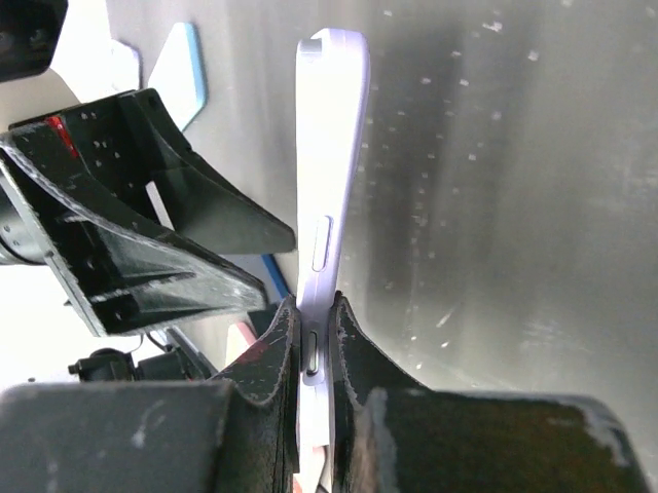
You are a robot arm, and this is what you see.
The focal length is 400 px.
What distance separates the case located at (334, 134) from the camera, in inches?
It's roughly 4.0in from the lens.
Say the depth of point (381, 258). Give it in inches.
It's roughly 7.9in from the lens.
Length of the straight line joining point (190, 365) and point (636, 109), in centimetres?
Close to 56.4cm.
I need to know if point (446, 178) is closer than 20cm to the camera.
Yes
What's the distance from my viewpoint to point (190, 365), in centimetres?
I'd say 55.7cm.
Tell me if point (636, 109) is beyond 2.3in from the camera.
Yes
